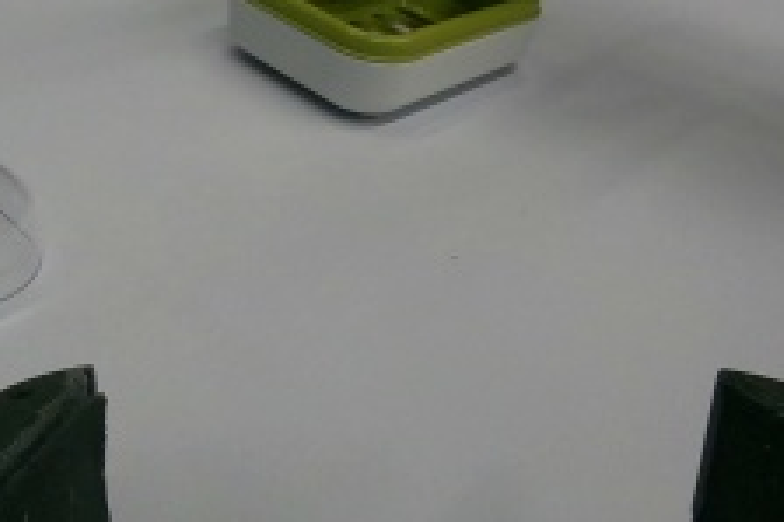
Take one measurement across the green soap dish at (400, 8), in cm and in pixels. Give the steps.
True size ≈ 12.9 cm
Opposite edges: (232, 2), (514, 56)
Apparent size = √((514 - 232)² + (56 - 2)²) = 287 px
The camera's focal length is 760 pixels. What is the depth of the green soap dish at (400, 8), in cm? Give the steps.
Depth = focal length × true size / apparent size = 760 × 12.9 / 287 = 34.2 cm
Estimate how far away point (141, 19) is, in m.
0.346
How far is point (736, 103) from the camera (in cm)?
38.5
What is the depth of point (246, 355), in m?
0.213
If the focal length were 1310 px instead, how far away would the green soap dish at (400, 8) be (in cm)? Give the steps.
Depth = focal length × true size / apparent size = 1310 × 12.9 / 287 = 58.9 cm
